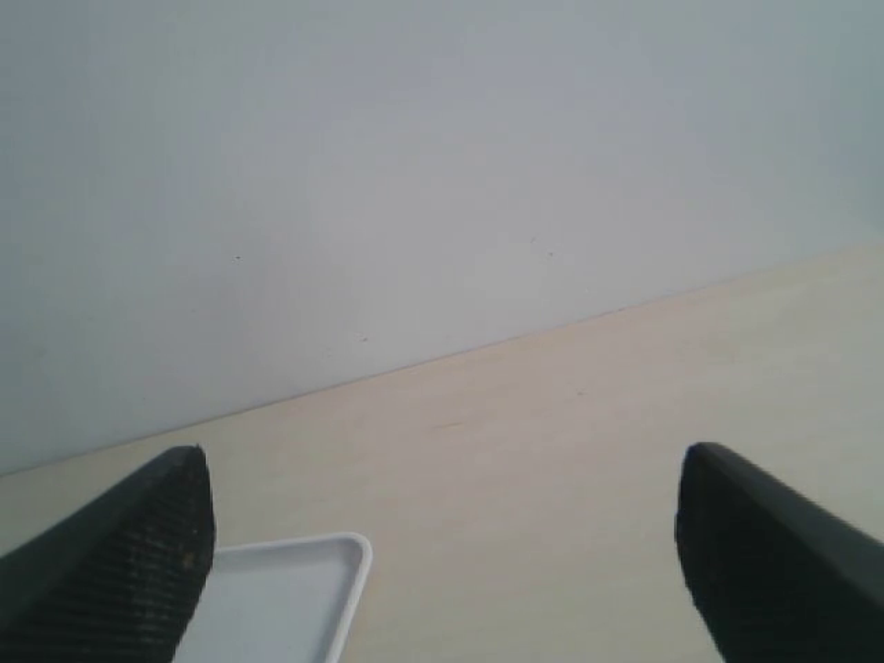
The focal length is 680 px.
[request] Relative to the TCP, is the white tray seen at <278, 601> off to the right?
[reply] no
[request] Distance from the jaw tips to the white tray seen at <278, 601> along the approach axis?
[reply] 10.0 in more.
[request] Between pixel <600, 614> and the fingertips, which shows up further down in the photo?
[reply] Pixel <600, 614> is further down in the photo.
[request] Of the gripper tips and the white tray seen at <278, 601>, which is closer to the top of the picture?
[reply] The gripper tips are closer to the top edge than the white tray seen at <278, 601>.
